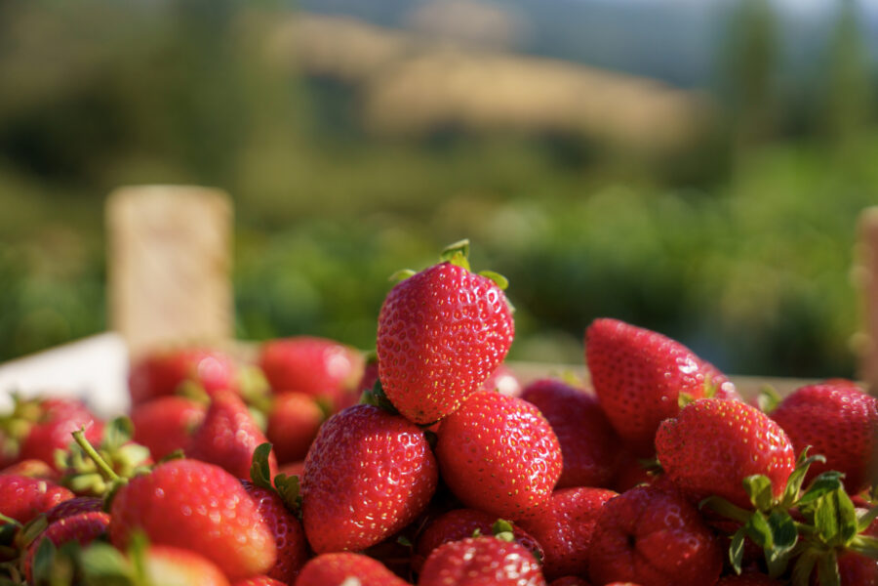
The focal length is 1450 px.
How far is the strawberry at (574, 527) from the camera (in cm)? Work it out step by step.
Endpoints: (615, 492), (548, 579)
True size ≈ 2.9 cm
Apparent size = √((615 − 548)² + (579 − 492)²) = 110 px
Depth = focal length × true size / apparent size = 1450 × 2.9 / 110 = 38.2 cm
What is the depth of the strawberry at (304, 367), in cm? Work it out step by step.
Endpoints: (258, 356), (360, 379)
True size ≈ 3.8 cm
Apparent size = √((360 − 258)² + (379 − 356)²) = 105 px
Depth = focal length × true size / apparent size = 1450 × 3.8 / 105 = 52.5 cm
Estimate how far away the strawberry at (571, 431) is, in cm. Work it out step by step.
Endpoints: (553, 379), (597, 487)
True size ≈ 3.3 cm
Apparent size = √((597 − 553)² + (487 − 379)²) = 117 px
Depth = focal length × true size / apparent size = 1450 × 3.3 / 117 = 40.9 cm
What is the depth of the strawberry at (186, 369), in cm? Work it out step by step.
Endpoints: (128, 381), (234, 365)
True size ≈ 4.0 cm
Apparent size = √((234 − 128)² + (381 − 365)²) = 107 px
Depth = focal length × true size / apparent size = 1450 × 4.0 / 107 = 54.2 cm
